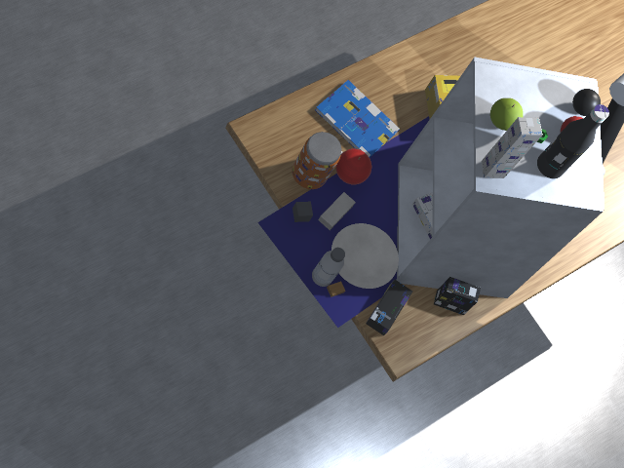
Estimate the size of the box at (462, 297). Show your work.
Actual size ≈ 9.1 cm
Endpoints: (438, 289), (476, 303)
Size in the image = √((476 - 438)² + (303 - 289)²) = 40 px
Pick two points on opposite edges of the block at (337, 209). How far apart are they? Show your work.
Actual size ≈ 9.3 cm
Endpoints: (323, 225), (349, 197)
Size in the image = √((349 - 323)² + (225 - 197)²) = 38 px
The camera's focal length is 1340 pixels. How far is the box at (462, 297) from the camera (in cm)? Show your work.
Depth = focal length · actual size / size in the image = 1340 · 9.1 / 40 = 304.9 cm
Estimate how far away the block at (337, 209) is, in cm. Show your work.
Depth = focal length · actual size / size in the image = 1340 · 9.3 / 38 = 327.9 cm
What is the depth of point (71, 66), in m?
3.95
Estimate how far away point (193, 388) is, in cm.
365.8
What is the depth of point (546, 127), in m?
2.75
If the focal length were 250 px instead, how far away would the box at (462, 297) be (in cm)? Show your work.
Depth = focal length · actual size / size in the image = 250 · 9.1 / 40 = 56.9 cm
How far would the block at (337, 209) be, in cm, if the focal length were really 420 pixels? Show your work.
Depth = focal length · actual size / size in the image = 420 · 9.3 / 38 = 102.8 cm
